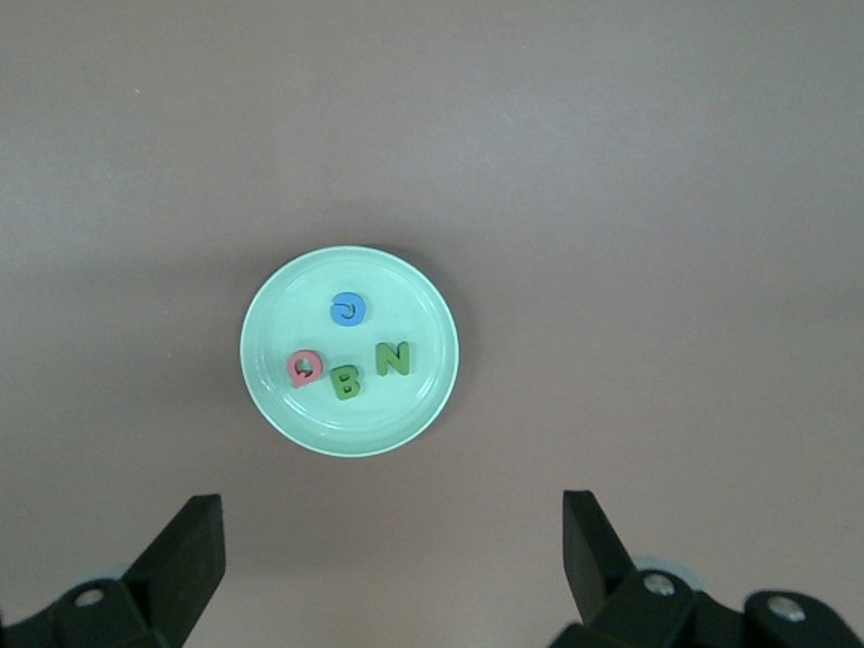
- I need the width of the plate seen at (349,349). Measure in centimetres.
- I'd say 19.9cm.
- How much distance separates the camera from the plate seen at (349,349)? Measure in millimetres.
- It's roughly 547mm from the lens.
